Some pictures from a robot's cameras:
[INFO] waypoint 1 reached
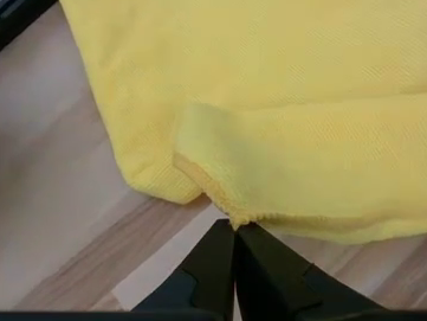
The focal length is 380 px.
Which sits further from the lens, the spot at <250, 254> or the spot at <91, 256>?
the spot at <91, 256>
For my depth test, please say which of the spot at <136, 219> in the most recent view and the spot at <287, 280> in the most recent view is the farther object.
the spot at <136, 219> in the most recent view
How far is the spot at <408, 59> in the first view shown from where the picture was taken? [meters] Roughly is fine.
approx. 0.23 meters
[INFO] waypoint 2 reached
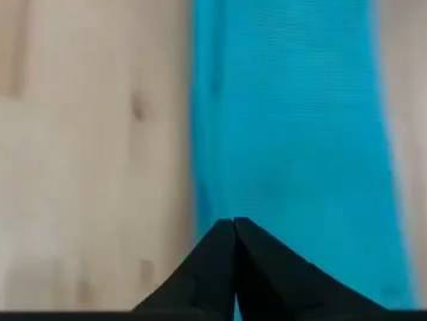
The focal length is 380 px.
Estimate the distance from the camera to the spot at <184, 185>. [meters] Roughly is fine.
approx. 0.18 meters
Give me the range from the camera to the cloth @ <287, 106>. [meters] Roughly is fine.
approx. 0.19 meters
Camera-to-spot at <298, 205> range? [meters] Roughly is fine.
approx. 0.18 meters
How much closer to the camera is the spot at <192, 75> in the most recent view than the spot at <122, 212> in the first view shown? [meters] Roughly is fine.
0.06 meters
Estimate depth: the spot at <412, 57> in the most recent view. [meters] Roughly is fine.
approx. 0.22 meters
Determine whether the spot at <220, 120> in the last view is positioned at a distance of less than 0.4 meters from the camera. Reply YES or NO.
YES
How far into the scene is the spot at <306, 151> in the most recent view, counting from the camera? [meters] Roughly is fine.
approx. 0.19 meters
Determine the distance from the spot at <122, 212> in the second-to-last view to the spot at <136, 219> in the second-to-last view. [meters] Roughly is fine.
approx. 0.01 meters
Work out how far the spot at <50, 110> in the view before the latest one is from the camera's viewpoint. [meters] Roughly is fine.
approx. 0.29 meters
